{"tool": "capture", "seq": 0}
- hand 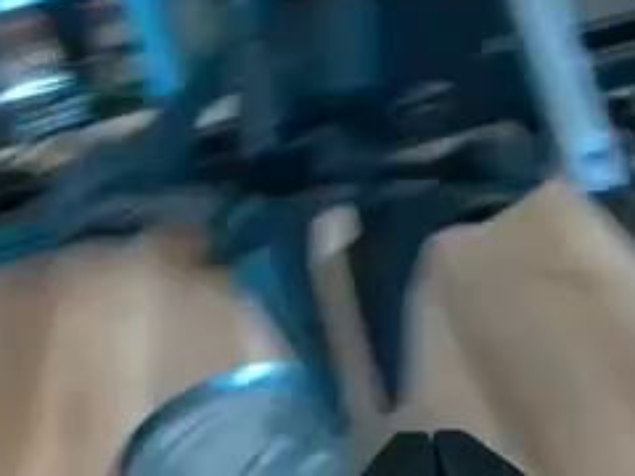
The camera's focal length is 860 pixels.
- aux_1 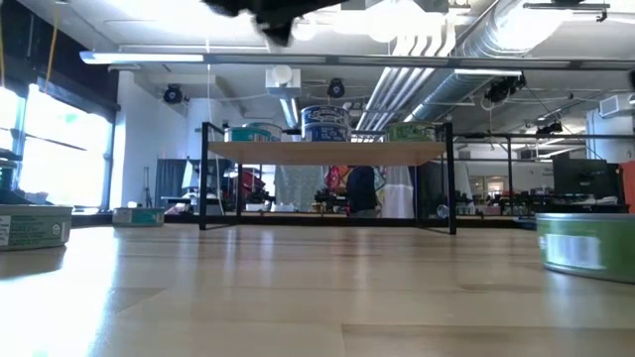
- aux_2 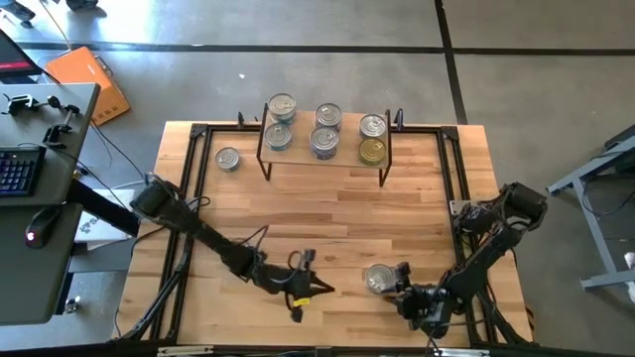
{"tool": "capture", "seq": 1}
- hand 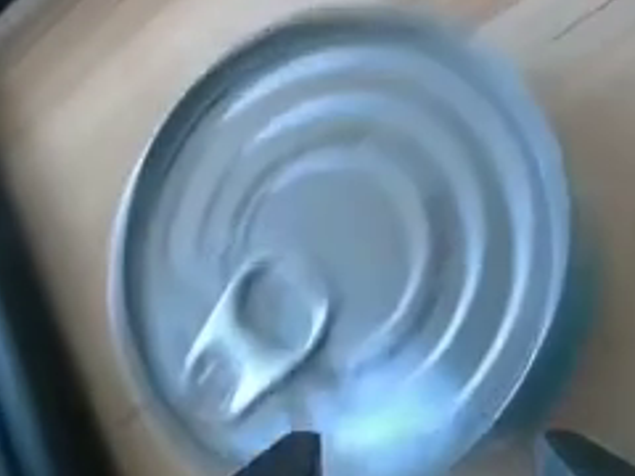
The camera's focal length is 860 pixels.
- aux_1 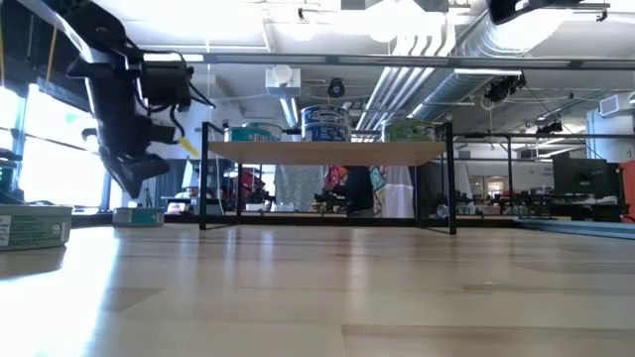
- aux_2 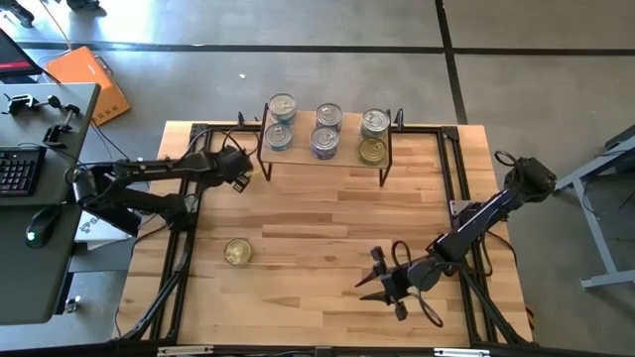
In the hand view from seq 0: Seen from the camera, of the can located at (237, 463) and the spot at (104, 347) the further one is the spot at (104, 347).
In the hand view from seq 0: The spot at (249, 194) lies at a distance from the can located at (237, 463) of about 10 cm.
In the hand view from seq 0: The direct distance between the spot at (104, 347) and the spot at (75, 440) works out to 6 cm.
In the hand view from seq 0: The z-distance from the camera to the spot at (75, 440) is 36 cm.
